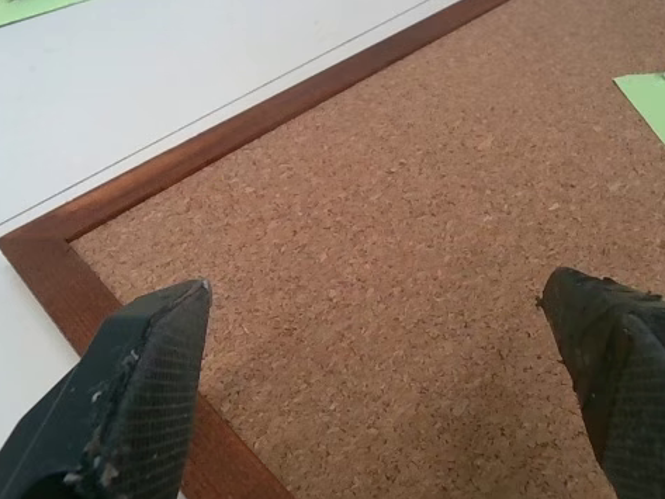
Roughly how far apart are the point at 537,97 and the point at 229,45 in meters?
0.169

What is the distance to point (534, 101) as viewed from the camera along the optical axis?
0.231 m

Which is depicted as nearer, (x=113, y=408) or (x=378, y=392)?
(x=113, y=408)

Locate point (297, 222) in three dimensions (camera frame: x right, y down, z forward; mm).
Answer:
(-12, -9, 189)

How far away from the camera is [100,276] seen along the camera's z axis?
177 mm

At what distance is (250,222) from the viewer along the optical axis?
190mm

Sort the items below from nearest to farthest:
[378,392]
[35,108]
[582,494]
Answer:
[582,494]
[378,392]
[35,108]

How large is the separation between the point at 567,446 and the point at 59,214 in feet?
0.575

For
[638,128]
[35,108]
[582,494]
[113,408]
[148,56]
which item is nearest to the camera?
[113,408]

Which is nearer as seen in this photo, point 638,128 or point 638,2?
point 638,128

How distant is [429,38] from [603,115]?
9.6 cm

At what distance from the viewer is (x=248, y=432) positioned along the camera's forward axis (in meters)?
0.137

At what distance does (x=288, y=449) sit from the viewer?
5.24 inches

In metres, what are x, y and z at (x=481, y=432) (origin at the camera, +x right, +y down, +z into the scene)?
(0.036, 0.044, 0.133)

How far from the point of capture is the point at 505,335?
15.2 cm

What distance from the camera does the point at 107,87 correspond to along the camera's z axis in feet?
0.925

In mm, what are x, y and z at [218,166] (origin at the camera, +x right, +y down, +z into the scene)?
(-44, -32, 214)

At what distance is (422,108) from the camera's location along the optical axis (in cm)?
23.2

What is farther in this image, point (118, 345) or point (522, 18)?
point (522, 18)

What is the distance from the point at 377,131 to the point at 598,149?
3.31 inches

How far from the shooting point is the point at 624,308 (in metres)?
0.078

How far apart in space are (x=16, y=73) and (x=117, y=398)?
0.301 m
